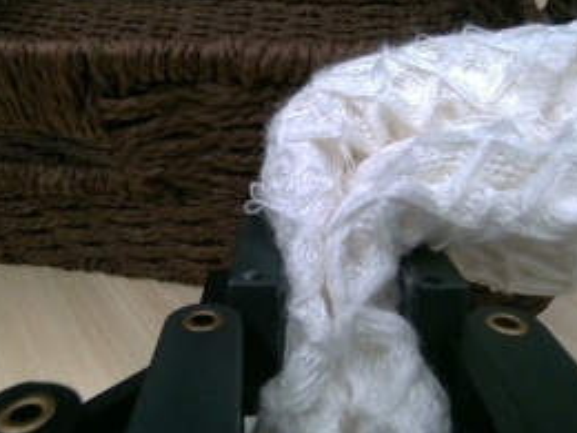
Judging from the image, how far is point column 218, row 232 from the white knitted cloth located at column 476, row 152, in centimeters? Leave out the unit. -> 11.6
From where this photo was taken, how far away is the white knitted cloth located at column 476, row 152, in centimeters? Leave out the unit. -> 7.8
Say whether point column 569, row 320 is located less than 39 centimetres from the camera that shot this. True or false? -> True
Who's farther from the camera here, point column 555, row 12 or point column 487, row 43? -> point column 555, row 12
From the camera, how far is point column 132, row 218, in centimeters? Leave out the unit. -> 18.2
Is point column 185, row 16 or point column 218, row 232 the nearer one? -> point column 218, row 232
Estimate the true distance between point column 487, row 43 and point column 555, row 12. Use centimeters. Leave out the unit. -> 11.5
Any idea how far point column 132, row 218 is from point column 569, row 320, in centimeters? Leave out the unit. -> 17.9
